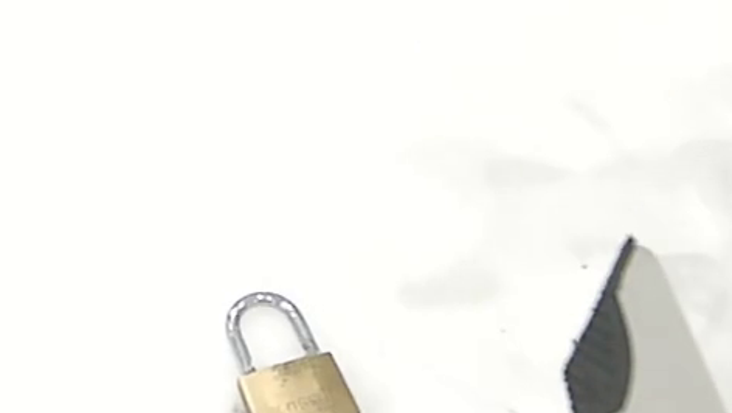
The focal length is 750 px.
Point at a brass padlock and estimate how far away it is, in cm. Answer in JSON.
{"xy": [296, 399], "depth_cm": 32.1}
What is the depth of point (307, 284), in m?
0.377
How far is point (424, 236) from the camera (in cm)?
40.7
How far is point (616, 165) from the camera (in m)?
0.467
